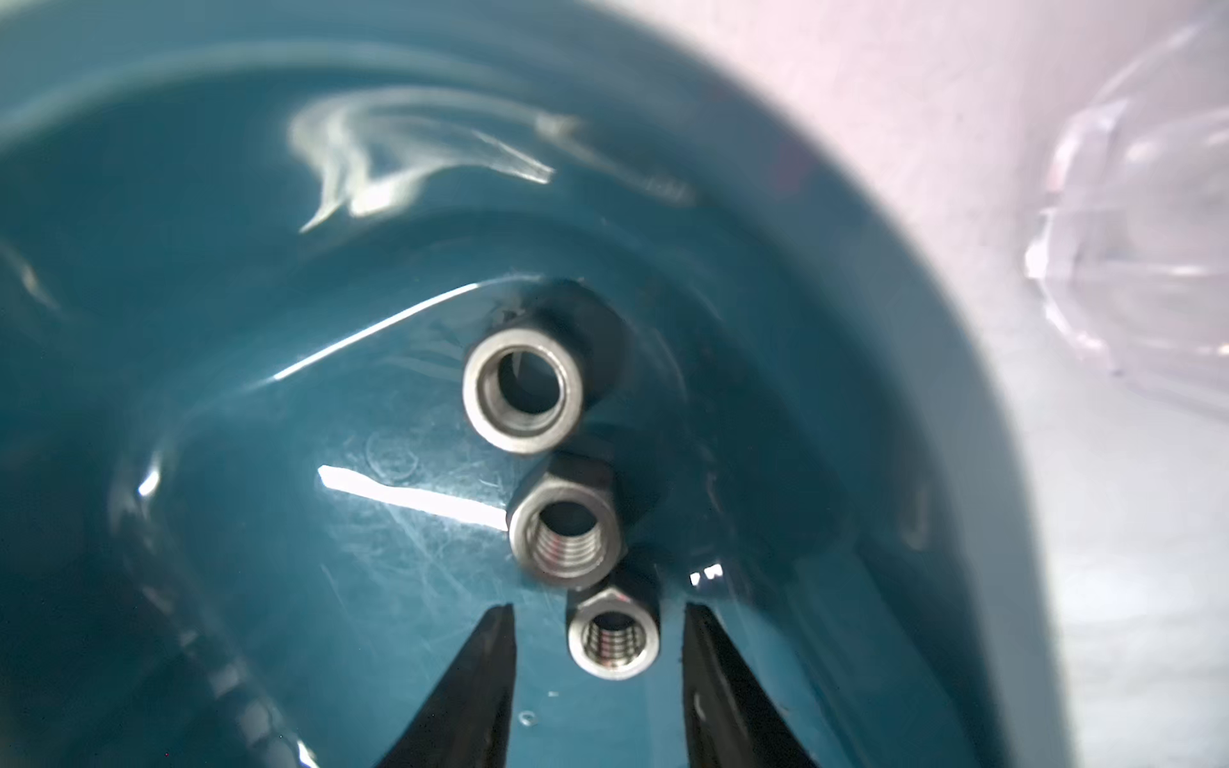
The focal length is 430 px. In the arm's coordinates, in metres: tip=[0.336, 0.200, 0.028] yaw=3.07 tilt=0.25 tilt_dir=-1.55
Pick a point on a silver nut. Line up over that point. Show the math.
Silver nut: pixel (612, 639)
Where the gripper would land: (607, 624)
Error right in the image: about 0.001 m
Error up in the image: about -0.004 m
Image right, in the arm's axes = (cos(yaw), sin(yaw)) = (cos(3.07), sin(3.07)) = (-0.997, 0.072)
Image up, in the arm's axes = (-sin(yaw), cos(yaw)) = (-0.072, -0.997)
Move = error right * image right + error up * image up = 0.001 * (-0.997, 0.072) + (-0.004) * (-0.072, -0.997) = (-0.001, 0.004) m
Target = tip + move = (0.336, 0.200) + (-0.001, 0.004) = (0.335, 0.204) m
Length of the move = sqrt((-0.001)^2 + 0.004^2) = 0.004 m
Lined up already (within 0.02 m)? 0.004 < 0.02, so yes
